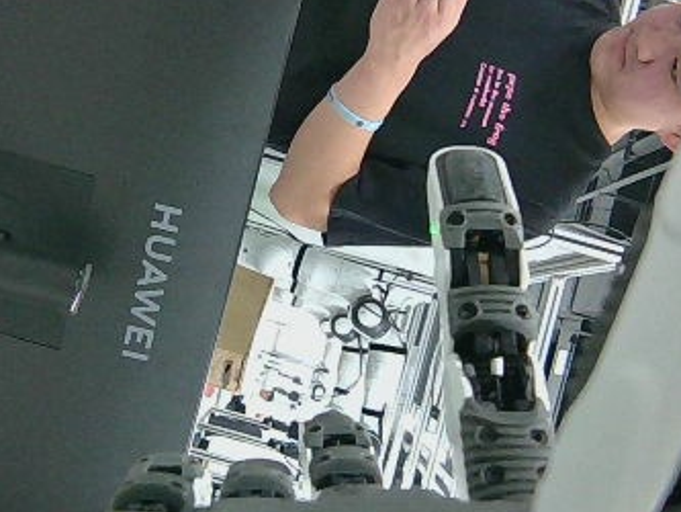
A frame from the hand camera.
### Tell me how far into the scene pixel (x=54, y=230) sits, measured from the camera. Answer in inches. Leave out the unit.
23.9

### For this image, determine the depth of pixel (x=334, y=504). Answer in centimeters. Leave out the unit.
9.5

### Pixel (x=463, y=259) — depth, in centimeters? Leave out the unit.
20.6

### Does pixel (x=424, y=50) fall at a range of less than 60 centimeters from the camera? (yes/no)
no

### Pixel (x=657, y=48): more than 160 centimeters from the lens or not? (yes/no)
no

